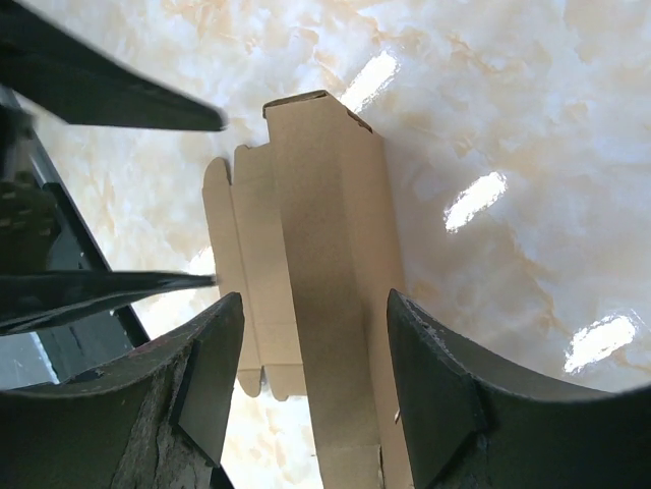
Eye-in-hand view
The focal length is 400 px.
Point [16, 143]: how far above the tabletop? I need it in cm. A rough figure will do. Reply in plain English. Its height is 12 cm.
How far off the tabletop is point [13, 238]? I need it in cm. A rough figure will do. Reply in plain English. It's 13 cm up.
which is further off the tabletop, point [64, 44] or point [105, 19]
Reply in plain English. It's point [64, 44].
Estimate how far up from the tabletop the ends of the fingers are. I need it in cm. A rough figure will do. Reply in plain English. The tips are 8 cm up.
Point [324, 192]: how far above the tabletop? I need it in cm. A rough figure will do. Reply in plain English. It's 9 cm up.
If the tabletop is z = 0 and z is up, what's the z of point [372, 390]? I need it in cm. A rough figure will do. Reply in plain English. Its height is 8 cm.
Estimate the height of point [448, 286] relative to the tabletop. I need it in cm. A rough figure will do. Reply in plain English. Its height is 0 cm.
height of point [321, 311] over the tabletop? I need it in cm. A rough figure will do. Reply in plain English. It's 9 cm up.
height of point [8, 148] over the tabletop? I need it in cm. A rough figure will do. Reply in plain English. It's 12 cm up.
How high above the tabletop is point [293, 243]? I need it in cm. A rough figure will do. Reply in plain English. Its height is 9 cm.
